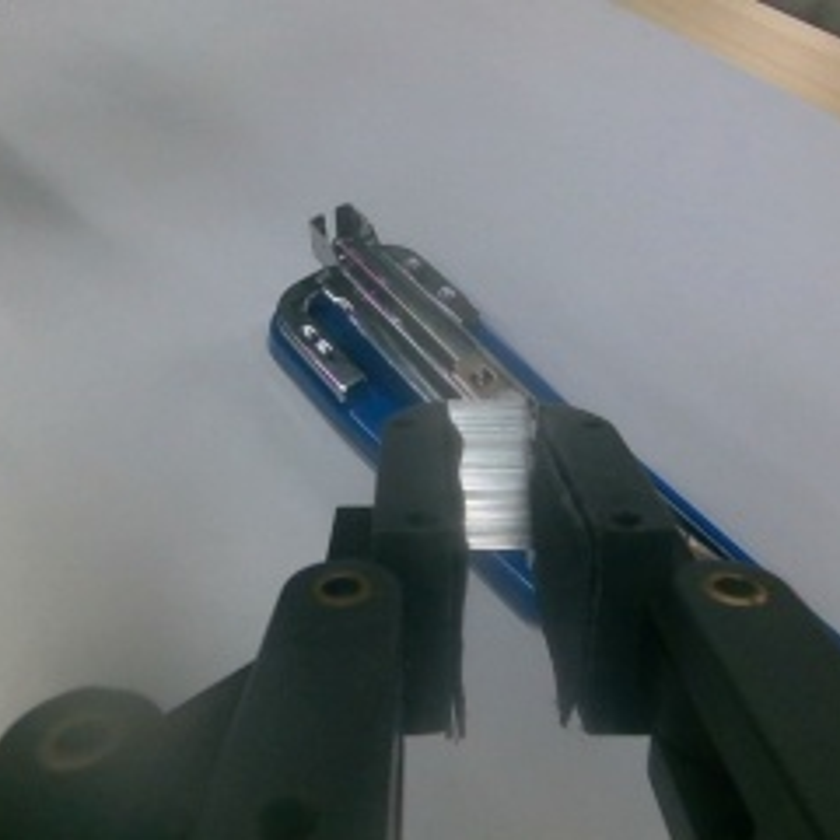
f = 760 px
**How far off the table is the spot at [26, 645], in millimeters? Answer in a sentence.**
Relative to the table, the height of the spot at [26, 645] is 0 millimeters.

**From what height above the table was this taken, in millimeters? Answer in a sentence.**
The camera is 187 millimeters above the table.

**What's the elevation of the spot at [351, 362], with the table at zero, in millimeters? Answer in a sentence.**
Measured up from the table, the spot at [351, 362] is at 15 millimeters.

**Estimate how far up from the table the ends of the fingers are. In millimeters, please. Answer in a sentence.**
The fingertips are 91 millimeters off the table.

